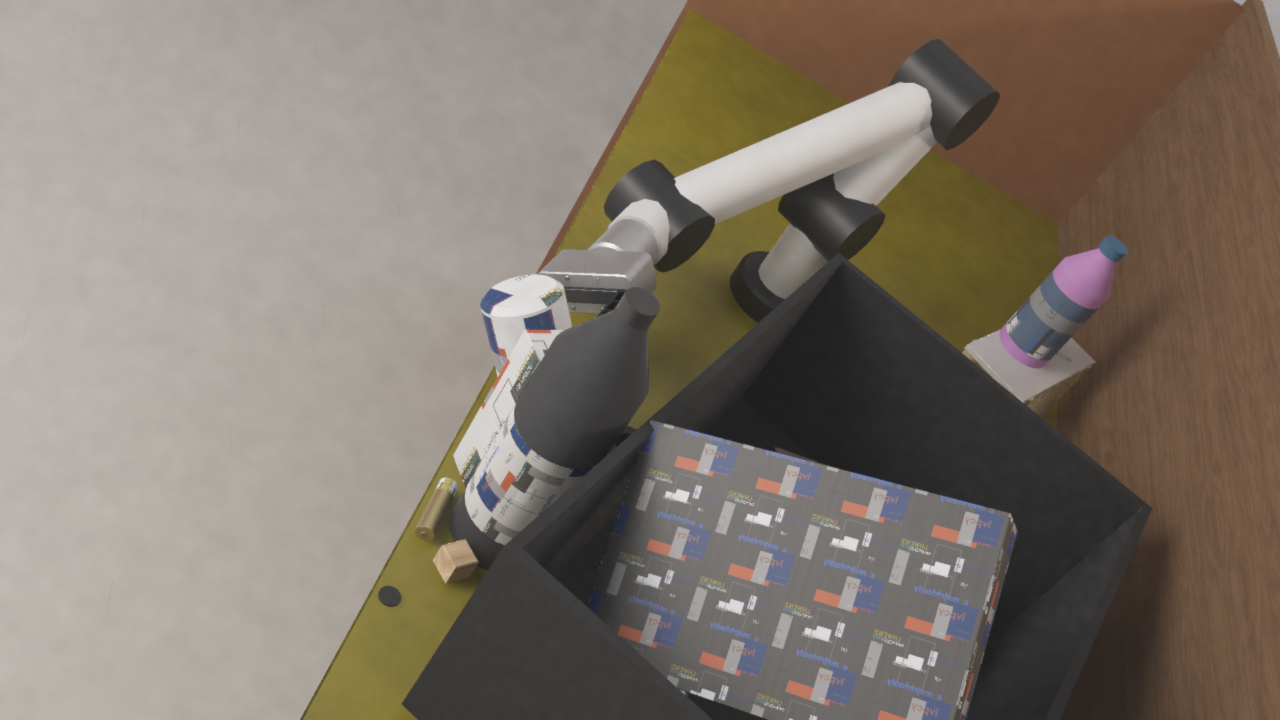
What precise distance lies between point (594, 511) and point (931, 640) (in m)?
0.313

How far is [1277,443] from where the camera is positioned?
1303 mm

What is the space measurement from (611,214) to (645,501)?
1.671 ft

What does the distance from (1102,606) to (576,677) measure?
1.680 feet

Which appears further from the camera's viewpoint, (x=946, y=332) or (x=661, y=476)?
(x=946, y=332)

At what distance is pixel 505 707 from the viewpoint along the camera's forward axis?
1.027 metres

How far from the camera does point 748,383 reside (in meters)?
1.499

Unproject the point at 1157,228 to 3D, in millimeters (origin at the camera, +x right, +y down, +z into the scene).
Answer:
(689, -175, 1829)

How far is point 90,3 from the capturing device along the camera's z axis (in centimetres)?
260.2

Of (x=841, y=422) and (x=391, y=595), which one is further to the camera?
(x=841, y=422)

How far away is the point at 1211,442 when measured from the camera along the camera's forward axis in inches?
55.76

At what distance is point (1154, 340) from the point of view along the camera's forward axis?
1.663m

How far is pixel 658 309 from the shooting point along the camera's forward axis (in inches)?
41.80

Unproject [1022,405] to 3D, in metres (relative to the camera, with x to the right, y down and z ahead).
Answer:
(0.383, 0.046, 1.375)

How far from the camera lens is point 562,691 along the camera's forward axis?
3.235 ft

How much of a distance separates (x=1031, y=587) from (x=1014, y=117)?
3.026 feet

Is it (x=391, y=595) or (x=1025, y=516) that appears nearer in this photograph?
(x=391, y=595)
